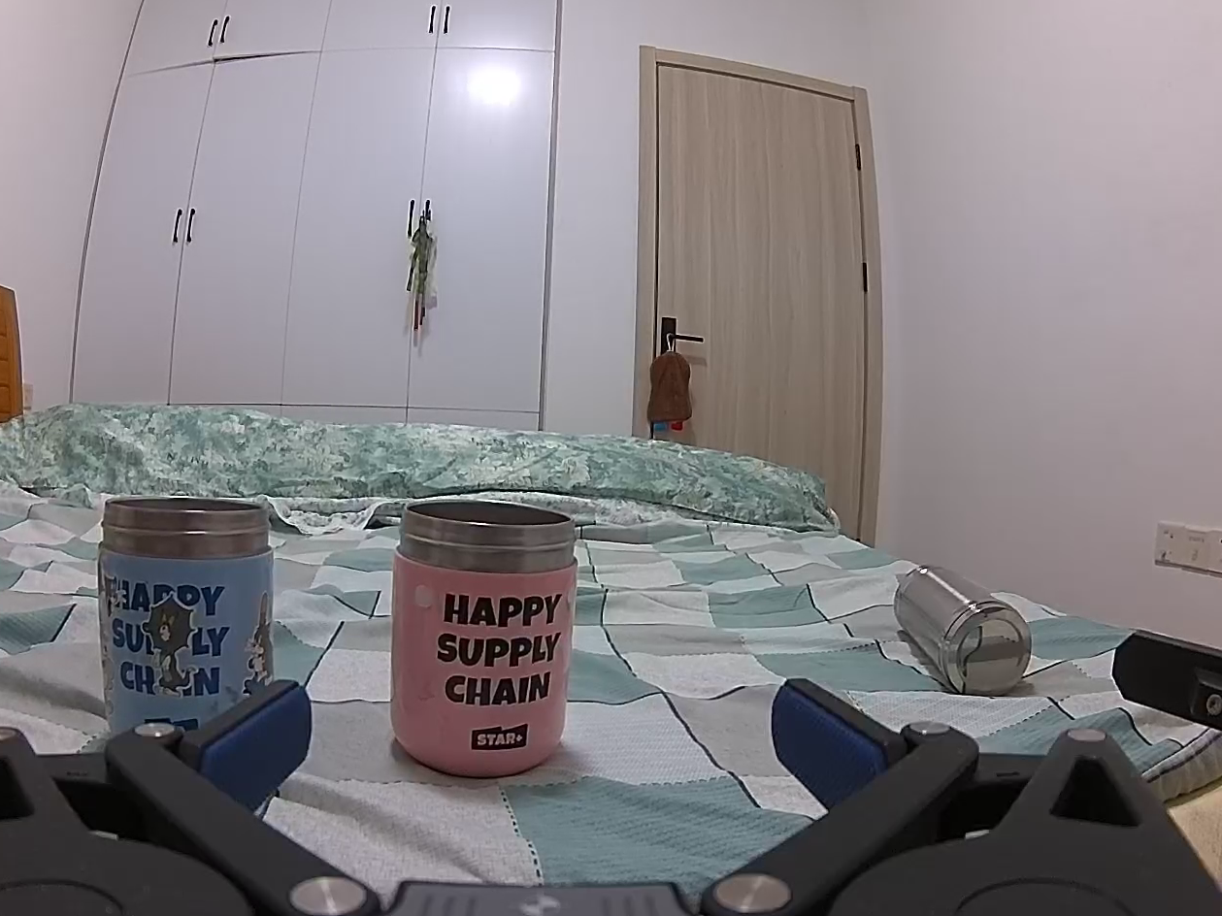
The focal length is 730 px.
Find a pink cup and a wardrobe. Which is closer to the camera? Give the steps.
Pink cup: at (484, 588), depth ≈ 27.8 cm
Wardrobe: at (306, 102), depth ≈ 216.7 cm
Depths: 27.8 < 216.7
Closer to the camera: pink cup
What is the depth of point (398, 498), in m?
1.103
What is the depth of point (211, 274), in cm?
219.1
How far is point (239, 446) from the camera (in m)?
1.232
